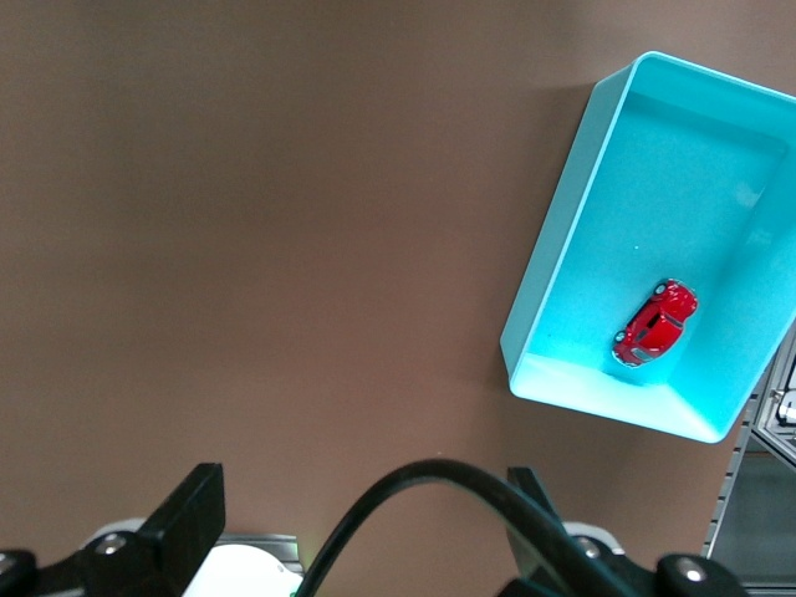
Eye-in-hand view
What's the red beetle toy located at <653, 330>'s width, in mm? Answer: 51mm
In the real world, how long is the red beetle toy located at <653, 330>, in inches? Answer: 4.3in
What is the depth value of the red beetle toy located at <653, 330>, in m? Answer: 0.531m
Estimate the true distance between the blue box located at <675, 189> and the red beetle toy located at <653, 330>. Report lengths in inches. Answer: 6.0in
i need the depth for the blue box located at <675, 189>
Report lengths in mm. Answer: 508mm
